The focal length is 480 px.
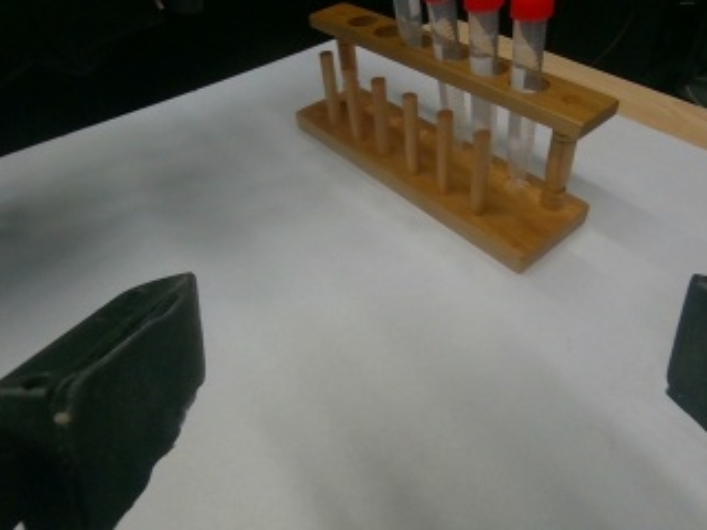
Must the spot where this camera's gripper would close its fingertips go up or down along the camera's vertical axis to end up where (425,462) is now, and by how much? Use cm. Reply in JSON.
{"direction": "down", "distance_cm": 8.1}

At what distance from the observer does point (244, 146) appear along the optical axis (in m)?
0.41

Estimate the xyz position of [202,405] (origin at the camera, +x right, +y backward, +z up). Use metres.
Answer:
(-0.075, -0.244, -0.070)

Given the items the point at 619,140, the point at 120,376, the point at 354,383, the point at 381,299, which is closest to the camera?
the point at 120,376

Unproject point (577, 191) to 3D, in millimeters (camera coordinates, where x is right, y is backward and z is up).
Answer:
(157, -325, 52)

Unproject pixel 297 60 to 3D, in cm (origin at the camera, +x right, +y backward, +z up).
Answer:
(-6.0, -52.5, 22.2)

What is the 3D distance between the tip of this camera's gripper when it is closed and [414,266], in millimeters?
184

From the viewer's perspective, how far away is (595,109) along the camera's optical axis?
9.35 inches

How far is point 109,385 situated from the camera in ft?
0.21

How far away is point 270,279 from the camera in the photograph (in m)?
0.30

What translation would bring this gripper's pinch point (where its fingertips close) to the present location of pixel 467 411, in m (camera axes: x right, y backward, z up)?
(0.038, -0.113, -0.063)

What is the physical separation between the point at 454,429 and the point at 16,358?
241mm

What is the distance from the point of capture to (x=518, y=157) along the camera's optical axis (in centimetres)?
29.2

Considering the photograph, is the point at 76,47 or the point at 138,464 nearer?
the point at 138,464

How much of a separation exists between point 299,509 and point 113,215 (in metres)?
0.26

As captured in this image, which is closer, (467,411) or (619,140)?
(467,411)

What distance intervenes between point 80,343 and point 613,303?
10.34 inches

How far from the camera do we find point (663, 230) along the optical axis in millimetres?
289

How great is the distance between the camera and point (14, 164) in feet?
1.40

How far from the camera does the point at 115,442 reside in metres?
0.07

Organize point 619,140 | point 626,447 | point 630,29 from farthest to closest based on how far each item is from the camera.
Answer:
point 630,29, point 619,140, point 626,447

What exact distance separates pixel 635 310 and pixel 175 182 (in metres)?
0.33

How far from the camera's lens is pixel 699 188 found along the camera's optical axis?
0.31 meters

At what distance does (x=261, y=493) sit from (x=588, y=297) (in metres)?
0.20

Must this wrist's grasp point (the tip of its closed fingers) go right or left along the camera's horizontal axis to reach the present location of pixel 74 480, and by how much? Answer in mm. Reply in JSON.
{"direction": "left", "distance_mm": 50}

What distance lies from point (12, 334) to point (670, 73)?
5.873 ft
